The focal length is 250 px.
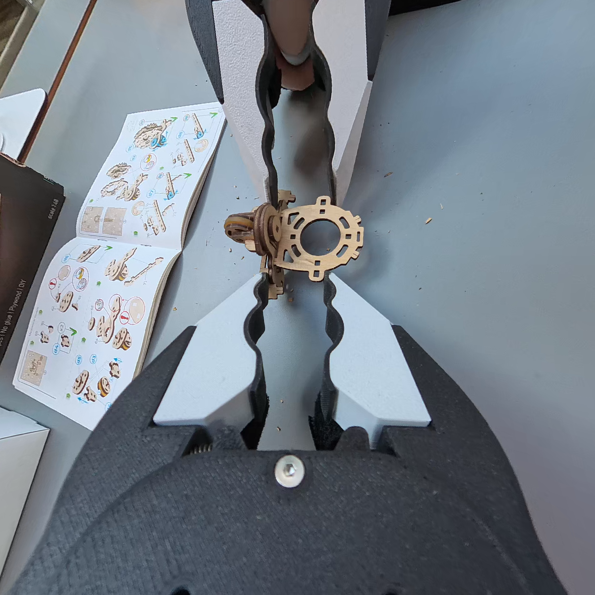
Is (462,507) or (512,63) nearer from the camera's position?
(462,507)

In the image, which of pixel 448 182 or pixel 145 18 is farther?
pixel 145 18

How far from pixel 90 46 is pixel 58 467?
1.729ft

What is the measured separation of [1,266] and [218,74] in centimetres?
28.0

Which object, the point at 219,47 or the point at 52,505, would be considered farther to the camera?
the point at 52,505

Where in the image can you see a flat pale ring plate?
(322, 238)

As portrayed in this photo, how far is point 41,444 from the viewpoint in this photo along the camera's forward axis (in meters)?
0.20

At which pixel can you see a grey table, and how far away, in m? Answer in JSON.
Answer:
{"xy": [482, 225], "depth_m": 0.143}

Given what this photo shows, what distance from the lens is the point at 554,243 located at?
0.428 ft

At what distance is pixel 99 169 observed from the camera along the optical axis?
0.28 meters

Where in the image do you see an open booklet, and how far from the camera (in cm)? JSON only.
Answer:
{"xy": [119, 257], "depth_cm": 21.9}

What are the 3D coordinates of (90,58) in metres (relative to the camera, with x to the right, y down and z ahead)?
(-0.288, -0.333, 0.347)

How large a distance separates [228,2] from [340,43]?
0.06 metres

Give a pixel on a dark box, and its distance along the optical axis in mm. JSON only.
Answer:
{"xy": [22, 251], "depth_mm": 252}

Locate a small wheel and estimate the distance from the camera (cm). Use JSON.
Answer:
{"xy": [236, 226], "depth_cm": 14.0}

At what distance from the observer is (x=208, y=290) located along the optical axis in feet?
0.63

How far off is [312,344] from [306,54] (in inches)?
7.23

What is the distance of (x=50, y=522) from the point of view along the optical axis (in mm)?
47

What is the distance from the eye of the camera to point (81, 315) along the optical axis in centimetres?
21.5

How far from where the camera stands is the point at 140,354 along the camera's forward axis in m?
0.19

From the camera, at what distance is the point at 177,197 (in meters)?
0.21

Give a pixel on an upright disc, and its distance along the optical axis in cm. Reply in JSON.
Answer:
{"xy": [265, 233], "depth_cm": 13.8}

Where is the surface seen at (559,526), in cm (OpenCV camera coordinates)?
(11.1, 9.7, 10.5)
